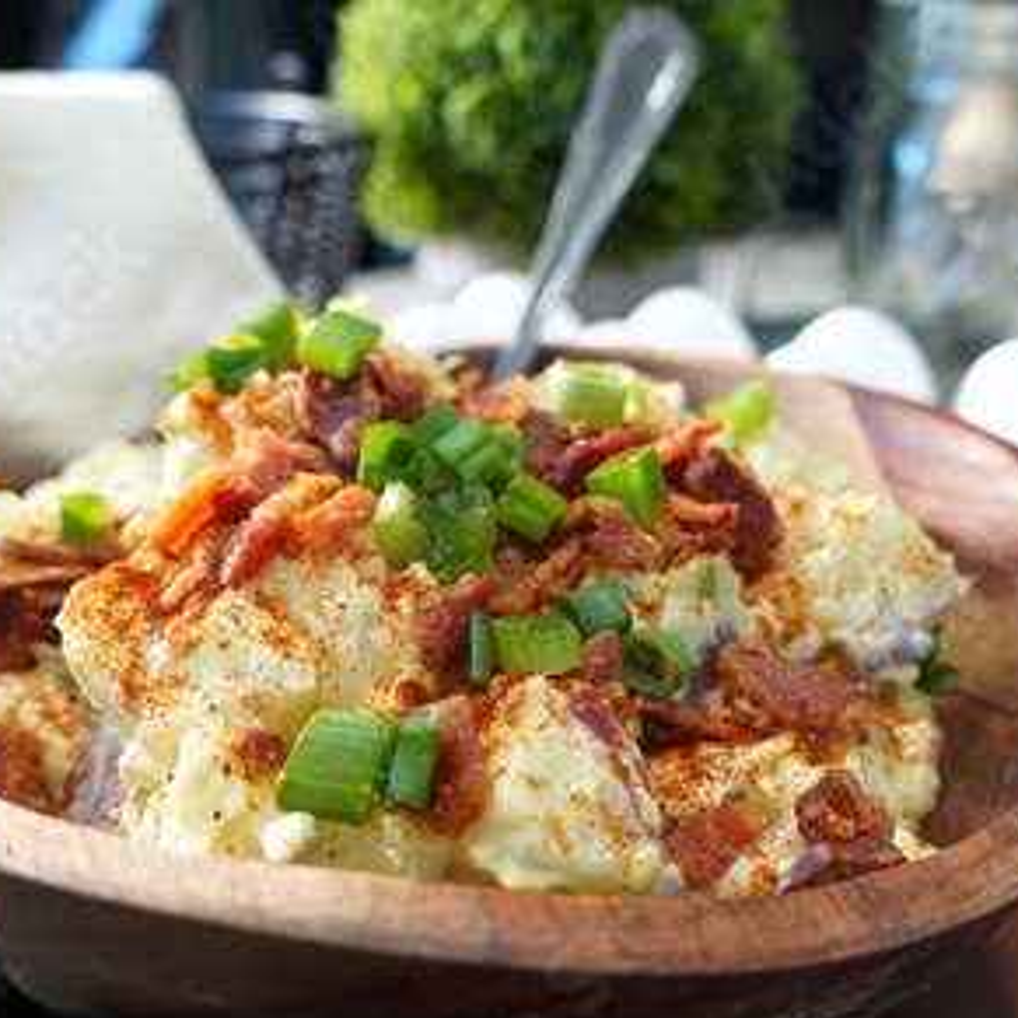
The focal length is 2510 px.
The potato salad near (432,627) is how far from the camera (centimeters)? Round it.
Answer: The depth is 39 cm.
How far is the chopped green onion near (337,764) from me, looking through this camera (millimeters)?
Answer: About 361 mm.
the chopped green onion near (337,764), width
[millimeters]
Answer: About 14 mm, judging by the image.
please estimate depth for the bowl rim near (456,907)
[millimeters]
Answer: It's 320 mm away.
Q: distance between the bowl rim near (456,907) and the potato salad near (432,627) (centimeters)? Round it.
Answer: Around 8 cm, point to point.
